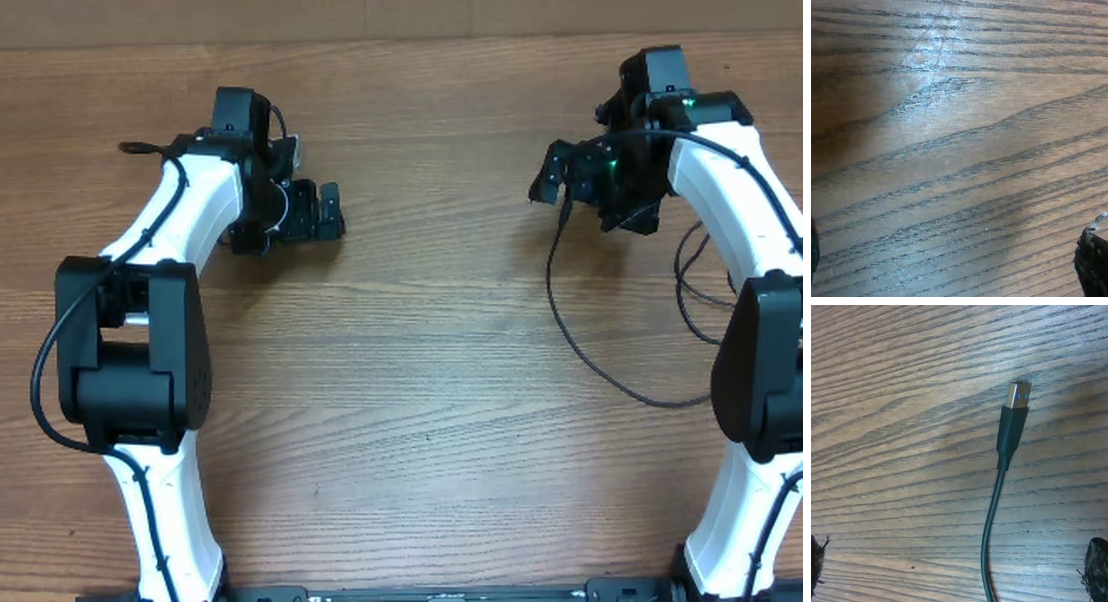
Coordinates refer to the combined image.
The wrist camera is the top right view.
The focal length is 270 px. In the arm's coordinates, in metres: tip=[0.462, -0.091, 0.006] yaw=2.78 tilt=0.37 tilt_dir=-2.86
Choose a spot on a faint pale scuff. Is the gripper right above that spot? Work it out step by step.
Faint pale scuff: pixel (928, 49)
Going straight down, the gripper lands at: (935, 222)
Offset right in the image ~ -0.003 m
Offset up in the image ~ 0.066 m
Image right, in the arm's axes = (cos(yaw), sin(yaw)) = (cos(2.78), sin(2.78)) = (-0.935, 0.354)
Image up, in the arm's axes = (-sin(yaw), cos(yaw)) = (-0.354, -0.935)
Move = offset right * image right + offset up * image up = -0.003 * (-0.935, 0.354) + 0.066 * (-0.354, -0.935) = (-0.021, -0.063) m
Target = tip + move = (0.462, -0.091) + (-0.021, -0.063) = (0.441, -0.154) m
Length of the move = sqrt((-0.021)**2 + (-0.063)**2) = 0.066 m
Lined up (within 0.02 m)? 0.066 >= 0.02, so no
